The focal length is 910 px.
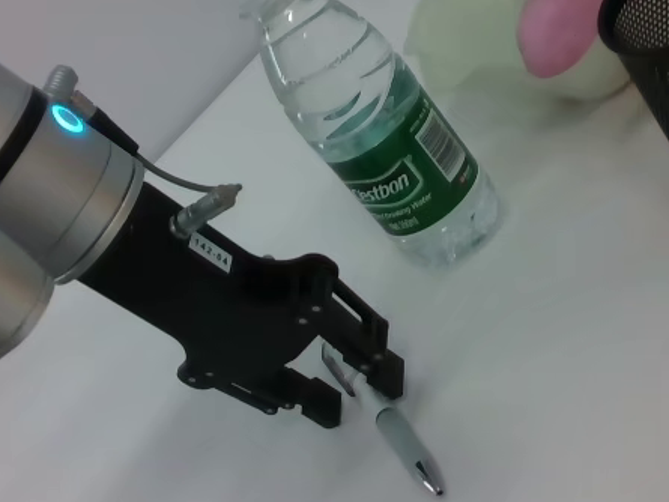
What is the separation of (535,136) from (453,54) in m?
0.074

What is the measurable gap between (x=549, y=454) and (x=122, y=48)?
64.2 cm

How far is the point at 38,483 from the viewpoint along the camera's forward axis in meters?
0.581

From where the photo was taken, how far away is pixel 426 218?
440 mm

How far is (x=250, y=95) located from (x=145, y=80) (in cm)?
10.6

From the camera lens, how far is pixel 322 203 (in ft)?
1.971

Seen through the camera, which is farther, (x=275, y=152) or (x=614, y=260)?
(x=275, y=152)

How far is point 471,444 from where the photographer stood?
0.367 meters

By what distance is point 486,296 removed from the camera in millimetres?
426

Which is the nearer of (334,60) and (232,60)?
(334,60)

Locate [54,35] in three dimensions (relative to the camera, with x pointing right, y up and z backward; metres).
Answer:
(-0.249, 0.192, -0.821)

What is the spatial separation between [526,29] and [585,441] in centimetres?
22.7

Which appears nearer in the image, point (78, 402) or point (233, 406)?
point (233, 406)

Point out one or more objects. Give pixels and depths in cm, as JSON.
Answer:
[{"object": "bottle", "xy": [373, 134], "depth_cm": 41.4}, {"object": "grey pen", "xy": [406, 453], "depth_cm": 38.5}, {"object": "peach", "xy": [561, 14], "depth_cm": 45.2}]

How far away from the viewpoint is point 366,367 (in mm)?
399

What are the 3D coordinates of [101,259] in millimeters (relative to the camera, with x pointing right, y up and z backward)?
(-83, -3, -327)

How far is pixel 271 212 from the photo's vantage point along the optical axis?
2.103 ft

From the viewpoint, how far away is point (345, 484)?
0.399m
